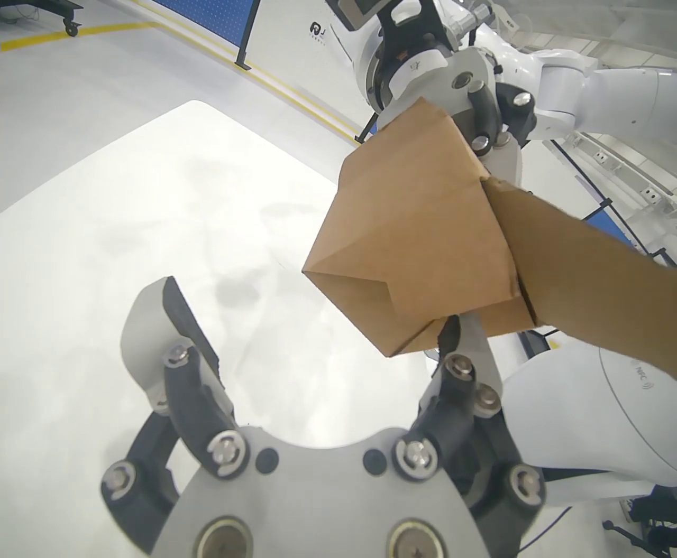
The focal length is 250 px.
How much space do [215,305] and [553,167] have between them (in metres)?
3.78

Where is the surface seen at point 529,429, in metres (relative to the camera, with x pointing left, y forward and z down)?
(-0.336, 0.388, 0.237)

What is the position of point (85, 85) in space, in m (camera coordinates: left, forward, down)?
(1.301, 1.239, -1.084)

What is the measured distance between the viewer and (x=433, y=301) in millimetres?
80

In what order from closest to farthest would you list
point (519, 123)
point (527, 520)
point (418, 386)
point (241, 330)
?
1. point (527, 520)
2. point (519, 123)
3. point (241, 330)
4. point (418, 386)

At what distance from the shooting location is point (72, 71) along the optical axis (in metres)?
1.24

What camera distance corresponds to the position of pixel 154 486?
0.209ft

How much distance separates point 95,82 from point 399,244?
6.914 ft

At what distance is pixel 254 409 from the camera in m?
0.26

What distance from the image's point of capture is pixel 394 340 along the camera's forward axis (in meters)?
0.14

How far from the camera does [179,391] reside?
0.221ft

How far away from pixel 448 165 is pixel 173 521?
12.3 cm

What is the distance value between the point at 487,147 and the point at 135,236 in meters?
0.35

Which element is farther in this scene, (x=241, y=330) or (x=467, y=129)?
(x=241, y=330)

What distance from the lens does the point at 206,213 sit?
0.37 metres

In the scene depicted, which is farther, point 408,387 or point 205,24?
point 205,24

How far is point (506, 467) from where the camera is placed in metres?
0.06

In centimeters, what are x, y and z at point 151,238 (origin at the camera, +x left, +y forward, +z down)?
(21.1, 30.4, -5.6)

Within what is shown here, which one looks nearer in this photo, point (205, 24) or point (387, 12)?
point (387, 12)

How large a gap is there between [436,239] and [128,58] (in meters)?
2.56

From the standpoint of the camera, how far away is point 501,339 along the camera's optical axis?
6.282 feet

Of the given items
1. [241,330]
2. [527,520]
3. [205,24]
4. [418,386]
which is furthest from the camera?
[205,24]

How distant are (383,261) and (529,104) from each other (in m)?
0.12
